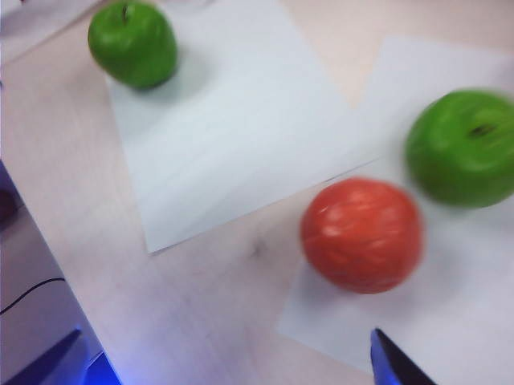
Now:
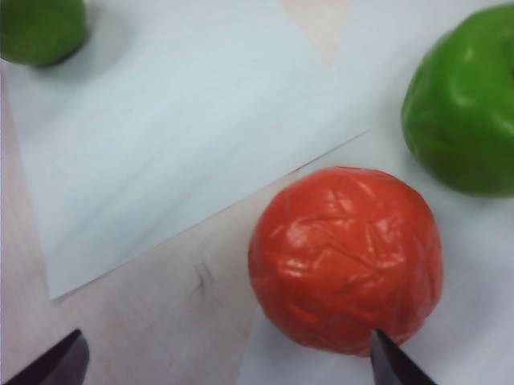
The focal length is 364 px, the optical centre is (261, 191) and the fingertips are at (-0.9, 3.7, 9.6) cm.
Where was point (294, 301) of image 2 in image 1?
[332, 250]
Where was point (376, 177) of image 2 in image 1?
[385, 185]
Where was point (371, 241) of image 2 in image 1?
[380, 218]
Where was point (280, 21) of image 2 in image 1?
[321, 73]
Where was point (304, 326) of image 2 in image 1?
[337, 265]
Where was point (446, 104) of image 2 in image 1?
[430, 145]
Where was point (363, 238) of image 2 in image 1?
[376, 217]
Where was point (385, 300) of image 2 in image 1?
[387, 253]
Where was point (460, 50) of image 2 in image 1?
[439, 115]
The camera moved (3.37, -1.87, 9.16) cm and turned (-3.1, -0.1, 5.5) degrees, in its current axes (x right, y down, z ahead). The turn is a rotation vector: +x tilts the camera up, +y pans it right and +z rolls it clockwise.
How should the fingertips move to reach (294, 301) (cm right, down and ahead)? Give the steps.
Same point in image 1: (332, 250)
Lens distortion: small
Corrected for the turn = (332, 250) rotated by (3.1, 0.1, -5.5) degrees = (337, 223)
Parallax in y = 223 - 301 = -78 px
Pixels from centre = 223 - 191 = 32 px
Depth = (focal length * move down - pixels from centre * move ahead) / parallax = (364 * (-1.87) - 32 * 9.16) / (-78) = (-680.68 - 293.12) / (-78) = -973.8 / (-78) = 12.5 cm
Right of the camera = (x - centre x) * depth / focal length = (294 - 261) * 12.5 / 364 = 1.1 cm
Down from the camera = (y - centre y) * depth / focal length = (301 - 191) * 12.5 / 364 = 3.8 cm
From the fingertips = (right, down, depth) - fingertips = (1.1, 3.8, 12.5) - (-0.9, 3.7, 9.6) = (2.0, 0.1, 2.9) cm
Would closing now pinch that exact spot? no
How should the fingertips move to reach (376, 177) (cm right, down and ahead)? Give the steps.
Same point in image 1: (385, 185)
Lens distortion: small
Corrected for the turn = (385, 185) rotated by (3.1, 0.1, -5.5) degrees = (384, 153)
Parallax in y = 153 - 177 = -24 px
Pixels from centre = 153 - 191 = -38 px
Depth = (focal length * move down - pixels from centre * move ahead) / parallax = (364 * (-1.87) - (-38) * 9.16) / (-24) = (-680.68 - (-348.08)) / (-24) = -332.6 / (-24) = 13.9 cm
Right of the camera = (x - centre x) * depth / focal length = (376 - 261) * 13.9 / 364 = 4.4 cm
Down from the camera = (y - centre y) * depth / focal length = (177 - 191) * 13.9 / 364 = -0.5 cm
From the fingertips = (right, down, depth) - fingertips = (4.4, -0.5, 13.9) - (-0.9, 3.7, 9.6) = (5.3, -4.2, 4.3) cm
Would closing now pinch that exact spot? no
